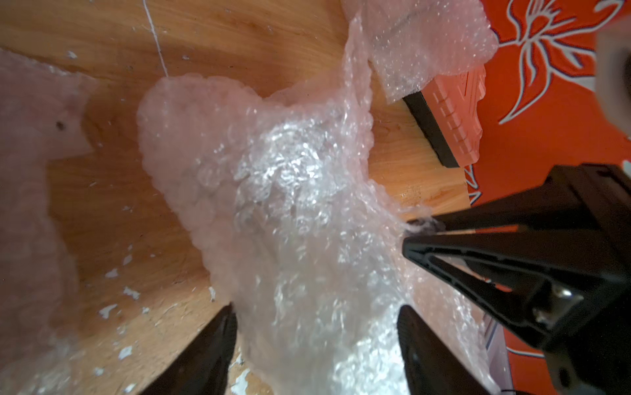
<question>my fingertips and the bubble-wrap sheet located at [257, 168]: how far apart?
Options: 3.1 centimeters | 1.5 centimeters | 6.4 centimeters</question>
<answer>6.4 centimeters</answer>
